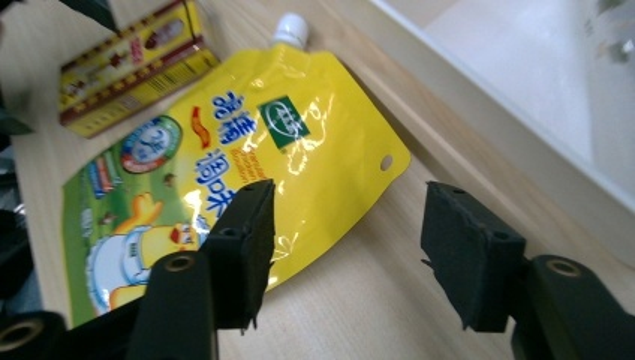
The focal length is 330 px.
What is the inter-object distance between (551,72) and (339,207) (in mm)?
123

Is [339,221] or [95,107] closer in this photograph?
[339,221]

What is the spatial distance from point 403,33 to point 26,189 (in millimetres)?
295

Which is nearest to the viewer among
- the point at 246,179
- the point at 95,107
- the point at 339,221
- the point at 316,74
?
the point at 339,221

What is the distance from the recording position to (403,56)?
0.516 ft

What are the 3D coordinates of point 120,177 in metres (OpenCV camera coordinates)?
(-0.119, -0.001, 0.195)

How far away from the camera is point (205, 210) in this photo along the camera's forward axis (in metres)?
0.17

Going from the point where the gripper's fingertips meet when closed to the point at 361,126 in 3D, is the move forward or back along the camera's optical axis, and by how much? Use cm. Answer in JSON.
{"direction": "forward", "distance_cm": 4.6}

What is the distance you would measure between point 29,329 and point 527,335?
92 millimetres

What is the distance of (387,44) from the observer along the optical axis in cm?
16.6

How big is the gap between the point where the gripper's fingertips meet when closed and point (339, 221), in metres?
0.03

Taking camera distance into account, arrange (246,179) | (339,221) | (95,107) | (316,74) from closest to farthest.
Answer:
(339,221) → (246,179) → (316,74) → (95,107)

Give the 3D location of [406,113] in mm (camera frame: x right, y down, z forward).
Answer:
(48, -36, 176)

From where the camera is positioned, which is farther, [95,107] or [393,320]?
[95,107]

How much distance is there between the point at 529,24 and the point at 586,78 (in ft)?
0.14

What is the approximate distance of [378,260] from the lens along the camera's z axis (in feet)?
0.51

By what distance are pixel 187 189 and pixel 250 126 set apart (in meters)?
0.05

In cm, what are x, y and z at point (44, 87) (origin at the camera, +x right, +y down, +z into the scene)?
(-24.8, -8.4, 29.3)

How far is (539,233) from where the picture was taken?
0.14 meters

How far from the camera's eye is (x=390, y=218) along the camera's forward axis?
160mm

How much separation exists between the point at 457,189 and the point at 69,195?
23.8 centimetres

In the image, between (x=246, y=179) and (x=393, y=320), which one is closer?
(x=393, y=320)

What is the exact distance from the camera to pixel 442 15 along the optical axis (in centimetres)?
18.7

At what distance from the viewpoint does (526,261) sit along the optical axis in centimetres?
6.9

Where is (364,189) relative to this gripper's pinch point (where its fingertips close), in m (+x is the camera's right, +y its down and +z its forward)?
(0.011, -0.002, 0.027)

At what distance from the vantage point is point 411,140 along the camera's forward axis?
17.0 cm

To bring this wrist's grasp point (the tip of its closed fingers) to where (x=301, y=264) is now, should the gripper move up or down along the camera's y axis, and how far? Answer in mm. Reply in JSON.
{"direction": "down", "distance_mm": 32}
